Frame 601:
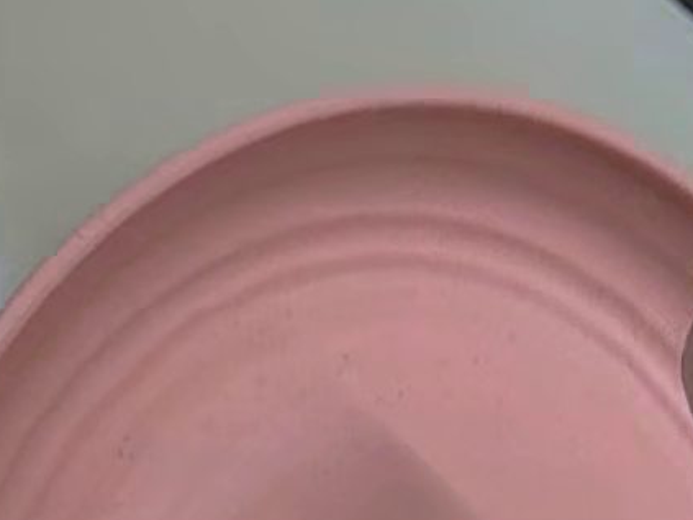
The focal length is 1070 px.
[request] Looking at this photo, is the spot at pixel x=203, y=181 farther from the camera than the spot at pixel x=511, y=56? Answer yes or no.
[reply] no
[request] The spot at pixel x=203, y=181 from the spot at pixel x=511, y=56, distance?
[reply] 9.2 cm
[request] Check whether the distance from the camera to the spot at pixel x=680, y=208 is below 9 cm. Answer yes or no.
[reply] no
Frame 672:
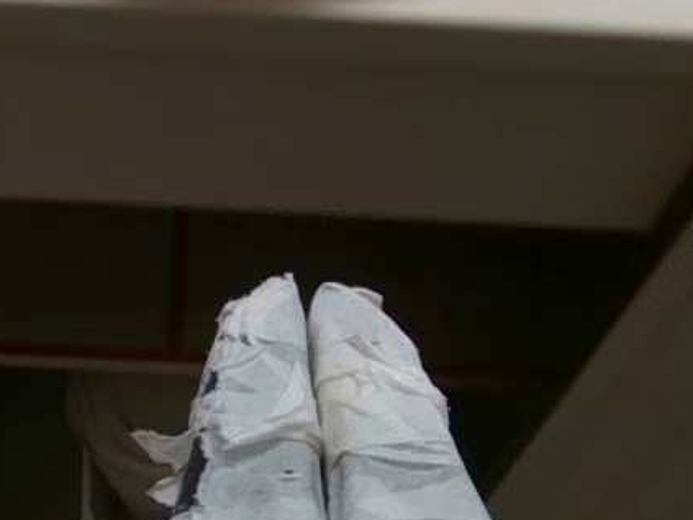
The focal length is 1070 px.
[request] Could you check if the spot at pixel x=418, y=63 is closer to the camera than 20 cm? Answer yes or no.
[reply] no
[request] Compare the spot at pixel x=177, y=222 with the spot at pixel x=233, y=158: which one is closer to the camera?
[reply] the spot at pixel x=233, y=158
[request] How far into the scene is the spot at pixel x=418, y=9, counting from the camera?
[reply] 29.5 cm
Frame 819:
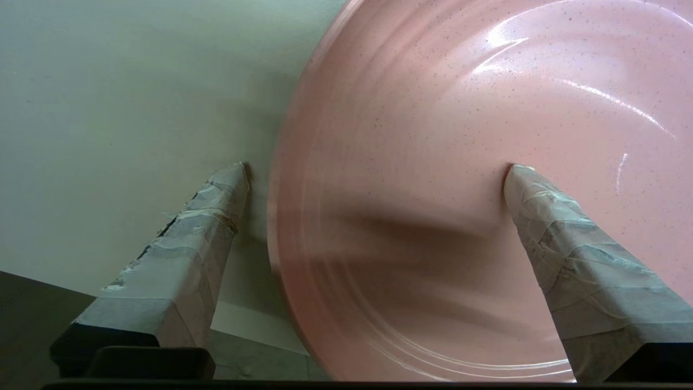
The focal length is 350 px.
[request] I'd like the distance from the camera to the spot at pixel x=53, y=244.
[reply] 14.1 cm
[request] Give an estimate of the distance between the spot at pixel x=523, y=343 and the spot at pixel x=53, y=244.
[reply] 20.6 cm
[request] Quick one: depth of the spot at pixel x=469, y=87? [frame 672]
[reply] 31.8 cm
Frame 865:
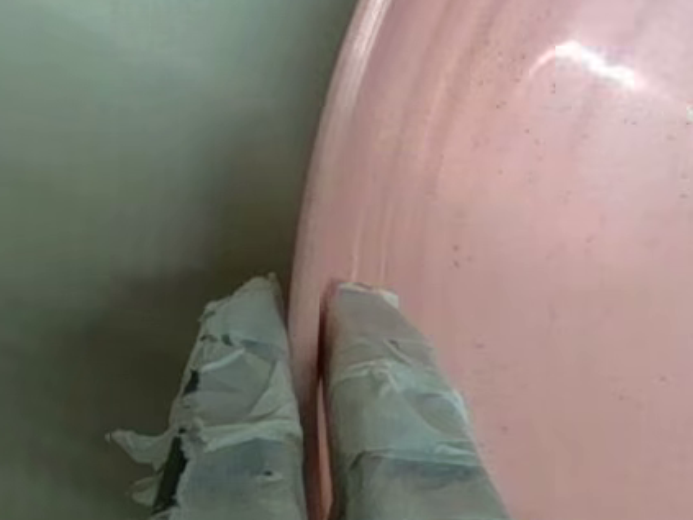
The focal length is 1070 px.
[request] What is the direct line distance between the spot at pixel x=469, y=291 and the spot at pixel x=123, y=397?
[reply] 5.4 cm
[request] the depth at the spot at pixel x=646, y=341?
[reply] 17.8 cm
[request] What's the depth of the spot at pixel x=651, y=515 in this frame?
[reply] 17.8 cm
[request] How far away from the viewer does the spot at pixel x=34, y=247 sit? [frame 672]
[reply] 71.8 cm
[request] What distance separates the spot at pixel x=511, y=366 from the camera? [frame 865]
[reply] 16.8 cm
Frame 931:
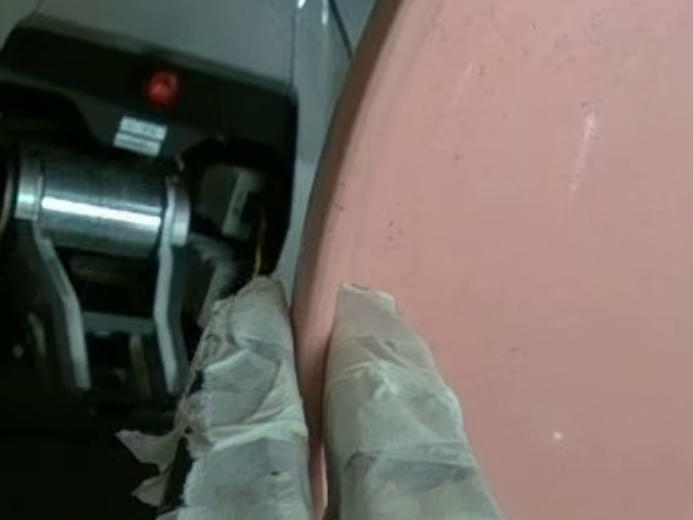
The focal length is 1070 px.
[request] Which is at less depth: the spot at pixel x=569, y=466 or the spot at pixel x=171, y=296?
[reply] the spot at pixel x=569, y=466
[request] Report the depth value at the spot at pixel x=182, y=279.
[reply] 100.0 cm
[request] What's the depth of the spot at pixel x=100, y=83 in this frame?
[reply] 86.2 cm
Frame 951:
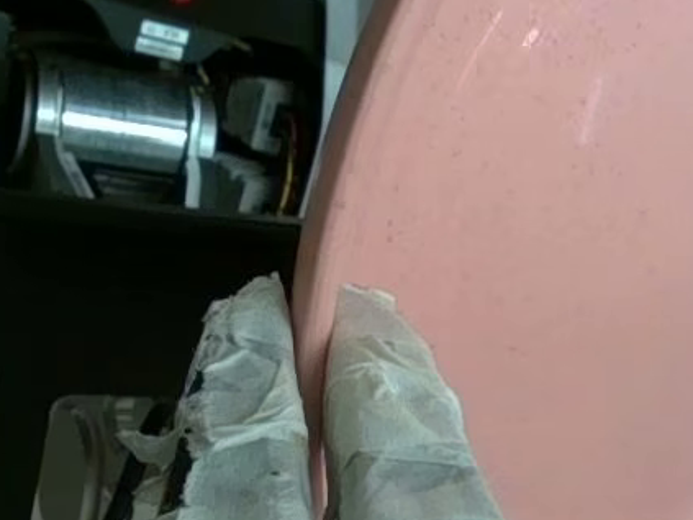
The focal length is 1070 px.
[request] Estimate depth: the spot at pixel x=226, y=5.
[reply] 88.6 cm
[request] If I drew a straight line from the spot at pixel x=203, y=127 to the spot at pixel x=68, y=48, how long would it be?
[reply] 13.8 cm
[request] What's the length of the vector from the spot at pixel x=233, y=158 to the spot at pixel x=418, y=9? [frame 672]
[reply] 8.1 cm
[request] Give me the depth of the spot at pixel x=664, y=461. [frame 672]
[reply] 54.4 cm
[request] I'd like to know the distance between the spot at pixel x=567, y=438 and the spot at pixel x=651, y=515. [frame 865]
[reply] 2.1 cm
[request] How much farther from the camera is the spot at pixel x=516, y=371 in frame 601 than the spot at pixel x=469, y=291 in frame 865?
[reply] 4.4 cm
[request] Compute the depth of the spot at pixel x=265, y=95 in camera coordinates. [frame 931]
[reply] 95.8 cm
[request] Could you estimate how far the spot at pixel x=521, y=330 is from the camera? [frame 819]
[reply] 15.7 cm
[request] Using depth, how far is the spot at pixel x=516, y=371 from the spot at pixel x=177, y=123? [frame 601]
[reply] 7.9 cm
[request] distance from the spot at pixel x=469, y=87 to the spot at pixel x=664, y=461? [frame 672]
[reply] 29.8 cm
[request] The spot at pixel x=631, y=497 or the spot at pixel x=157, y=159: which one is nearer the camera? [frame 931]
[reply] the spot at pixel x=631, y=497
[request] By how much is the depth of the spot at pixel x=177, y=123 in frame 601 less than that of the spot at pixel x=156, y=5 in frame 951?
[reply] 65.4 cm
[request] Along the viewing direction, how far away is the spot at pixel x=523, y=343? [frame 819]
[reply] 16.0 cm
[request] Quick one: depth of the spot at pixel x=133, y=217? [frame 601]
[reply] 16.0 cm
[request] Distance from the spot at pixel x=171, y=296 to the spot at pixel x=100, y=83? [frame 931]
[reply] 21.1 cm
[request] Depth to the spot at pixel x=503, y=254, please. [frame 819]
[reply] 15.1 cm
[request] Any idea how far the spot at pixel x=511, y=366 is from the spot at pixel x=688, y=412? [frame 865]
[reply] 3.5 cm
